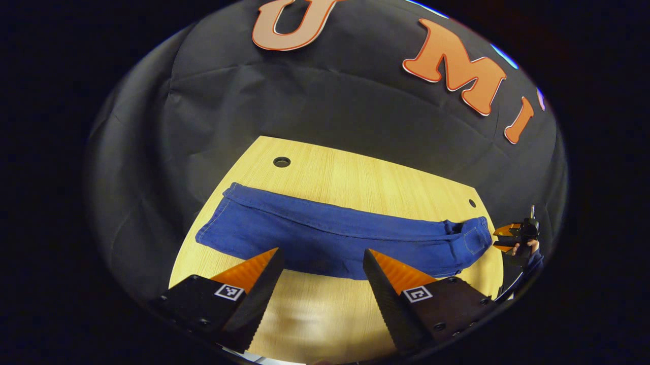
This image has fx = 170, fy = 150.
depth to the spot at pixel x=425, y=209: 18.5 inches
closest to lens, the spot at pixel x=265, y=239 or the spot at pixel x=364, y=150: the spot at pixel x=265, y=239
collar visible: false
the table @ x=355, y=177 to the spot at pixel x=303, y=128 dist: 10.6 inches
